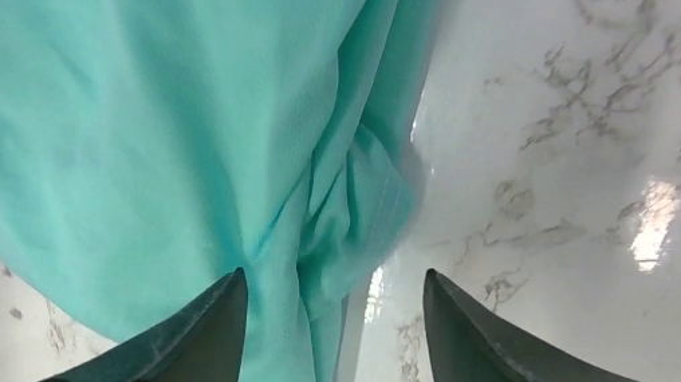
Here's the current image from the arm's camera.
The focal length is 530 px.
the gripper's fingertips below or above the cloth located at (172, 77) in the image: below
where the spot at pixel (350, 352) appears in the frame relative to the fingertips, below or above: below
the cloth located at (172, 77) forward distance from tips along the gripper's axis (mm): 63
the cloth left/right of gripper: left
